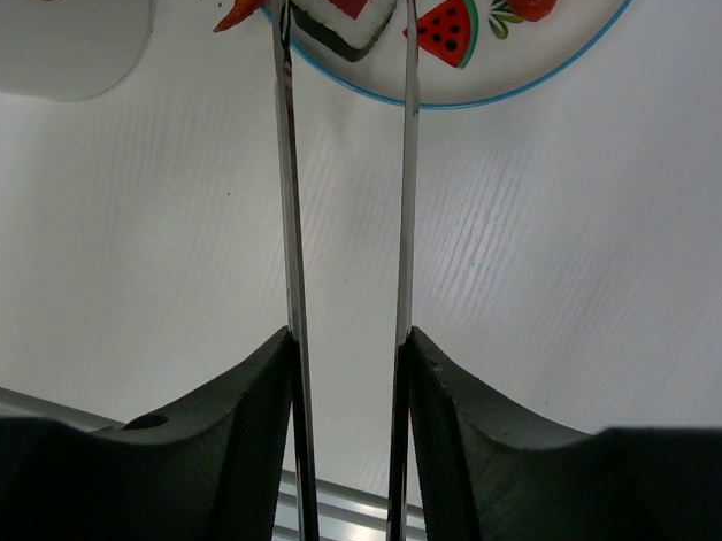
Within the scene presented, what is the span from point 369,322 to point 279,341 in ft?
0.513

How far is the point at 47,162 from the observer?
253 millimetres

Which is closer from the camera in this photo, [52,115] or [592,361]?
[52,115]

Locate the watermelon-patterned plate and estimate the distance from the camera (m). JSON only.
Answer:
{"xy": [543, 76], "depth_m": 0.218}

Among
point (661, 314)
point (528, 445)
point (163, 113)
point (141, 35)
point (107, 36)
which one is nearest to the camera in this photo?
point (528, 445)

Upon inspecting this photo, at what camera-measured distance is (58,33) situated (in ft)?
0.557

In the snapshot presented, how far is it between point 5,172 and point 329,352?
0.705ft

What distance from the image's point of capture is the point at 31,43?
16.2 cm

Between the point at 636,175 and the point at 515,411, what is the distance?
222mm

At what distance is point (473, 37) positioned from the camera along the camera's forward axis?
0.734 feet

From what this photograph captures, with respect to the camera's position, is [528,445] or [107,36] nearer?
[528,445]

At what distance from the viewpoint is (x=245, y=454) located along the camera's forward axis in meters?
0.075

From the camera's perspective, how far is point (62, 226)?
0.864 feet

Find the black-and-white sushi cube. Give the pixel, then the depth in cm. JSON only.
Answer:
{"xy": [343, 15], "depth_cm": 19.8}

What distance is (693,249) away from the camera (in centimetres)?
26.0

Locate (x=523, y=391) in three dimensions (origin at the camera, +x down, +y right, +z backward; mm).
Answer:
(78, 105, -289)

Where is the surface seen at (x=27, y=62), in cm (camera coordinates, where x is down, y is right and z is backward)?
(-7.9, -12.6, -16.8)

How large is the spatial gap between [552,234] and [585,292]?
43mm

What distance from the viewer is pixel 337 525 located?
1.064ft
